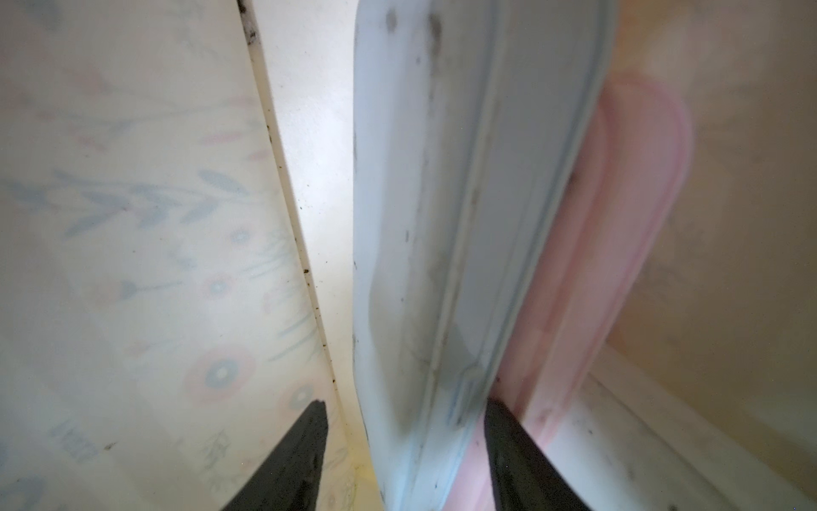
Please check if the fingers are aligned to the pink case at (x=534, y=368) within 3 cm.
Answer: No.
